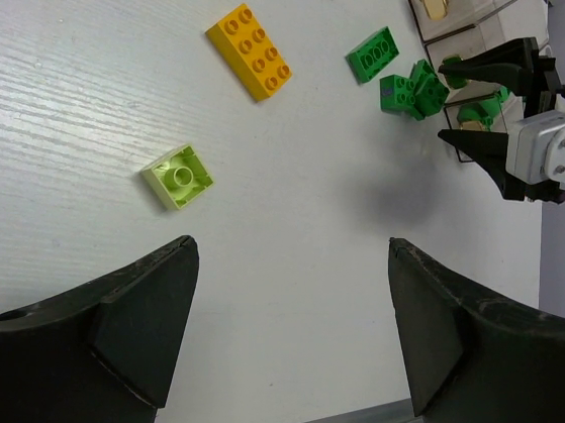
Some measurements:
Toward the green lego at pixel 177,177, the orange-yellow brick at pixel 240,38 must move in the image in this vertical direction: down.
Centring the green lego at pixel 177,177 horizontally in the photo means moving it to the right.
